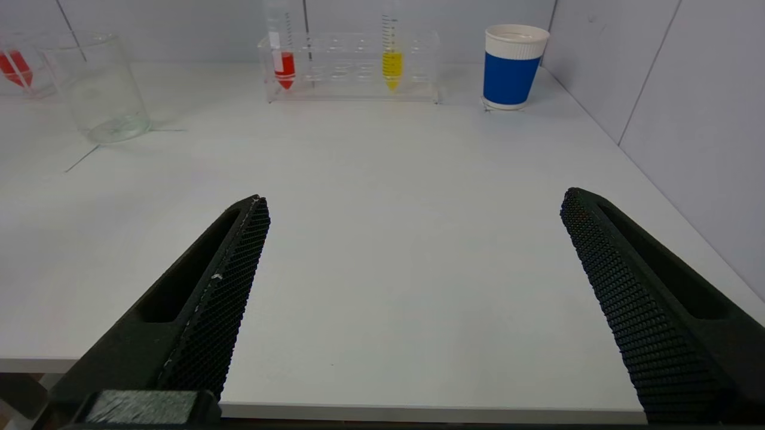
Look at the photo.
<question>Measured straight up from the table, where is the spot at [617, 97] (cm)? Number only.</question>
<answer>4.1</answer>
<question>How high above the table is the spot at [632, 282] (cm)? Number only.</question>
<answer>14.6</answer>
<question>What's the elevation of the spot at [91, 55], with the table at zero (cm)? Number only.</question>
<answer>9.6</answer>
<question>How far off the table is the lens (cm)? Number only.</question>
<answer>21.2</answer>
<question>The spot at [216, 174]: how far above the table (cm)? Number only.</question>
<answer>0.0</answer>
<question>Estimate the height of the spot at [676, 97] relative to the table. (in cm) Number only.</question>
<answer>7.8</answer>
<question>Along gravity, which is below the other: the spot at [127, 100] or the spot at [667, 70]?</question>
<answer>spot at [127, 100]</answer>
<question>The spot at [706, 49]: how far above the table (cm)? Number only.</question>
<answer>12.1</answer>
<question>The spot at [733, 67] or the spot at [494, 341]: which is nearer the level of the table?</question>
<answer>spot at [494, 341]</answer>
